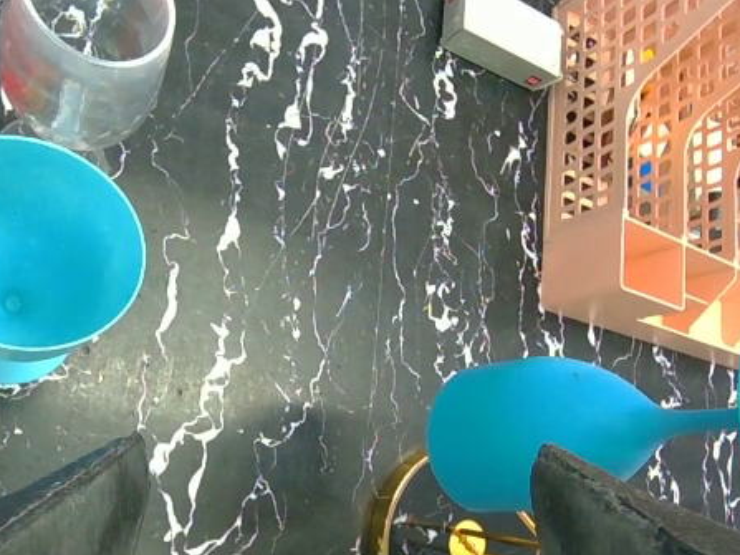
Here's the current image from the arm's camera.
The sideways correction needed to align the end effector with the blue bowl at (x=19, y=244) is 15.1 cm left.
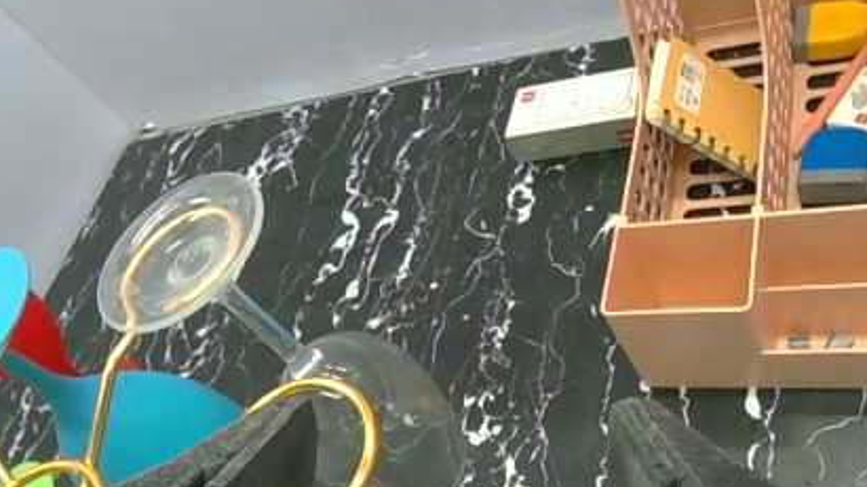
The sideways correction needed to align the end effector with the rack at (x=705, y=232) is 13.1 cm right.
